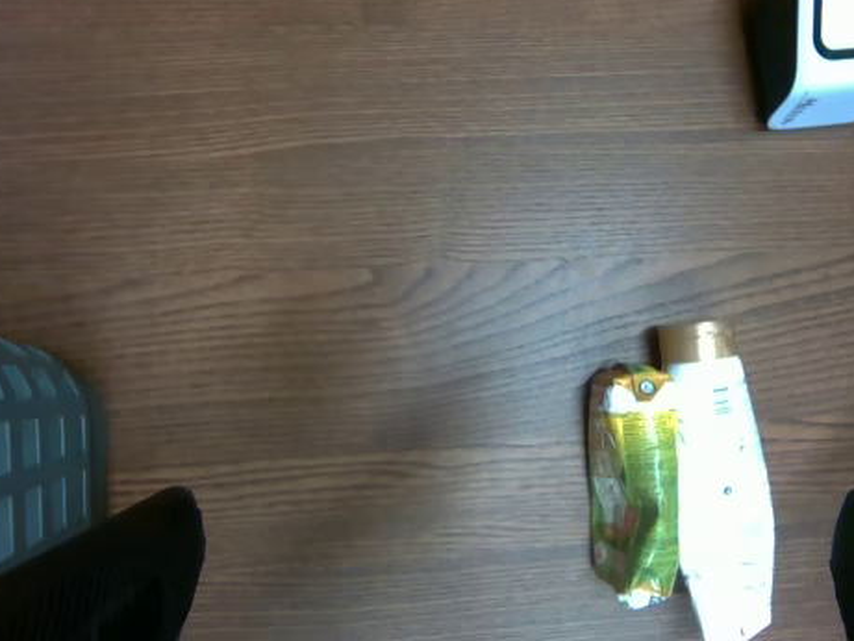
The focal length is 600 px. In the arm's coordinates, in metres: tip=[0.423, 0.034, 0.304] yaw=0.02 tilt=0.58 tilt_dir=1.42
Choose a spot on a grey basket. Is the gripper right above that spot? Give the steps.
Grey basket: pixel (10, 445)
Going straight down, the gripper lands at: (454, 411)
Gap right in the picture ≈ -0.211 m
Gap up in the picture ≈ -0.012 m
Picture right, in the arm's axes = (cos(yaw), sin(yaw)) = (cos(0.02), sin(0.02)) = (1.000, 0.020)
Picture up, in the arm's axes = (-sin(yaw), cos(yaw)) = (-0.020, 1.000)
Move = gap right × picture right + gap up × picture up = -0.211 × (1.000, 0.020) + (-0.012) × (-0.020, 1.000) = (-0.211, -0.016) m
Goal = tip + move = (0.423, 0.034) + (-0.211, -0.016) = (0.212, 0.018) m
Distance to move = √((-0.211)² + (-0.016)²) = 0.212 m
Lined up (within 0.02 m)? 0.212 ≥ 0.02, so no
